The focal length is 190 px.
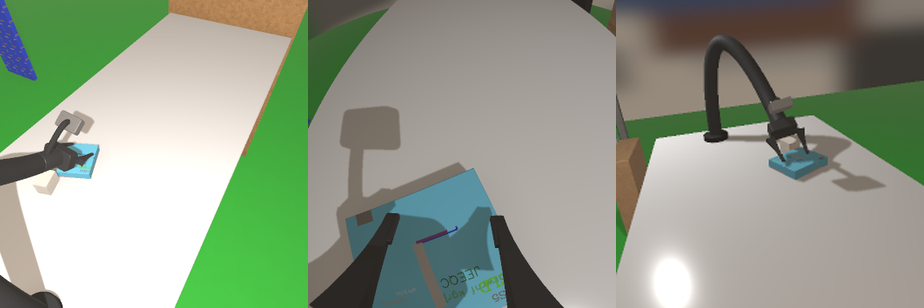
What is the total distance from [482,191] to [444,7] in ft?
1.693

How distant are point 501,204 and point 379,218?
10.4cm

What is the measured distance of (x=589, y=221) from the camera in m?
0.143

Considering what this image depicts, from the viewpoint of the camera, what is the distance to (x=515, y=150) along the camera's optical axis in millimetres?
187

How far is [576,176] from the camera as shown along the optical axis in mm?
166

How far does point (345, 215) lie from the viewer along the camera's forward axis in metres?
0.167

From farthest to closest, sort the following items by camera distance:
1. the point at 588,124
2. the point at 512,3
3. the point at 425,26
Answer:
the point at 512,3, the point at 425,26, the point at 588,124

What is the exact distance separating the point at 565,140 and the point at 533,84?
0.090 meters

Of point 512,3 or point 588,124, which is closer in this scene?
point 588,124

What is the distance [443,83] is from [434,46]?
0.113m

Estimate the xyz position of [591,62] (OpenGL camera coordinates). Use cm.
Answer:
(22.6, 15.7, -25.3)

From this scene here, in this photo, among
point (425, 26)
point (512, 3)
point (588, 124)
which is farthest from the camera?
point (512, 3)

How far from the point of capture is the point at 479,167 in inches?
7.14

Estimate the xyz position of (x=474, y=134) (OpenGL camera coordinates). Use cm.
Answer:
(1.3, 2.1, -20.0)

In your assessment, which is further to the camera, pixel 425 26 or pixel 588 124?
pixel 425 26

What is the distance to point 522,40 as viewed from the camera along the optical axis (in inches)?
11.45

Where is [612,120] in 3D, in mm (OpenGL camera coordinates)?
(195, 43, -193)

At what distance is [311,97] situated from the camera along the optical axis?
182.3cm

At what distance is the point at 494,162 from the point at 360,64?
1.053ft

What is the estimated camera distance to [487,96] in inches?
8.90

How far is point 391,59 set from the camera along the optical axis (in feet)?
0.978

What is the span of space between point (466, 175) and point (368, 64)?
30.1cm
